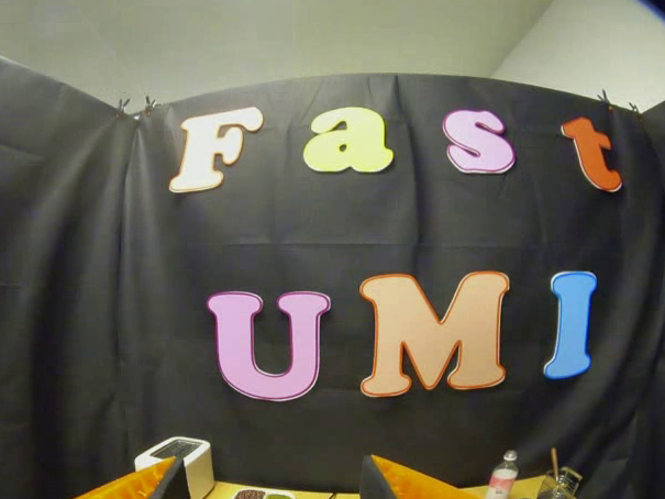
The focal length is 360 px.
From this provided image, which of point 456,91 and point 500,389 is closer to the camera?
point 500,389

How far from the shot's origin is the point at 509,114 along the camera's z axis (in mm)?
857

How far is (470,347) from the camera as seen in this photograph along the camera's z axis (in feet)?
2.400

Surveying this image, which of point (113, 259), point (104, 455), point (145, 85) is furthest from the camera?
point (145, 85)

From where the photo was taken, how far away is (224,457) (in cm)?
72.5

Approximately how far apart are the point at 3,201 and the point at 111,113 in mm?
607

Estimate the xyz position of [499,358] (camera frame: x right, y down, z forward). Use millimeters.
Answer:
(406, 271, 728)

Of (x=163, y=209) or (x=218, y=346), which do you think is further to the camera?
(x=163, y=209)

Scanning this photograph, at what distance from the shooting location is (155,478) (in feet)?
0.314

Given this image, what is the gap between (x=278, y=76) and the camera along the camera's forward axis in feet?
3.913

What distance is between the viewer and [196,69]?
1208 mm

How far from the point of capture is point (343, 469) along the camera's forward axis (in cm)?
70.3

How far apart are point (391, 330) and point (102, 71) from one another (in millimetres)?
1670

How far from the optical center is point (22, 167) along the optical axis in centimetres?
64.6

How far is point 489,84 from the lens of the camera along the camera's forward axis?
897 millimetres

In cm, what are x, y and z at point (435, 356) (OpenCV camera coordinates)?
(23.9, 26.1, 73.1)

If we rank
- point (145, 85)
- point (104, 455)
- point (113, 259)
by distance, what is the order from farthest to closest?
1. point (145, 85)
2. point (113, 259)
3. point (104, 455)

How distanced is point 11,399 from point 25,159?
2.350 ft

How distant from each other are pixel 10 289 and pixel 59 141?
546mm

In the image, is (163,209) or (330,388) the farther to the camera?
(163,209)

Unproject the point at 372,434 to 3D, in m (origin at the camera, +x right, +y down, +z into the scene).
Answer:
(0.110, 0.483, 0.715)

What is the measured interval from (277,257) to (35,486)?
0.909 m

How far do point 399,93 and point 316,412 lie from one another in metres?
0.997
